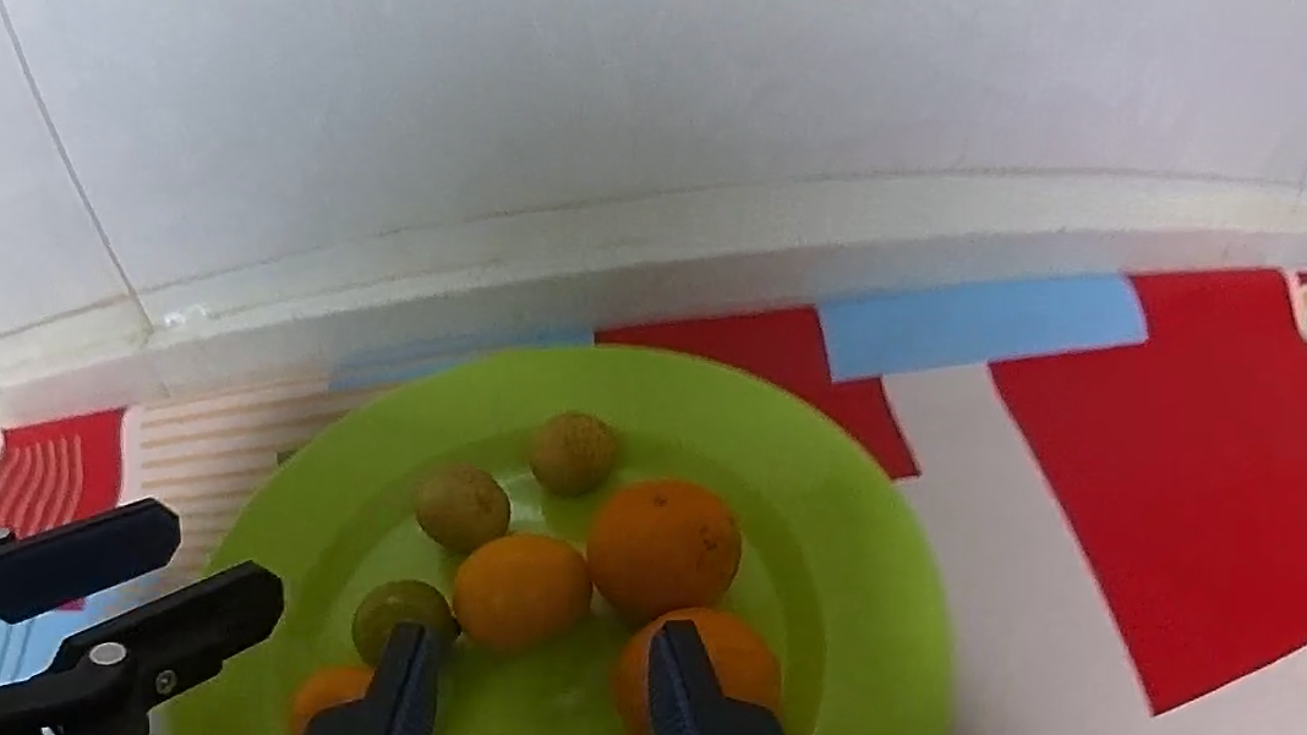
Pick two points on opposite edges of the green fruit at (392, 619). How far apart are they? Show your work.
Physical size: about 2.8 cm
Edge pixels: (352, 632), (447, 602)
Apparent size = sqrt((447 - 352)^2 + (632 - 602)^2) = 100 px
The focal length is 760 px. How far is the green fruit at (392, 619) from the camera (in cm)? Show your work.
Distance = focal length * physical size / apparent size = 760 * 2.8 / 100 = 21.3 cm
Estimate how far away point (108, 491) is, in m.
0.28
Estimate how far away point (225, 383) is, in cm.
29.9
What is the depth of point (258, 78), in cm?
22.4
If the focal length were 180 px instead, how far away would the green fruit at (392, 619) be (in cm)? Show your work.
Distance = focal length * physical size / apparent size = 180 * 2.8 / 100 = 5.0 cm
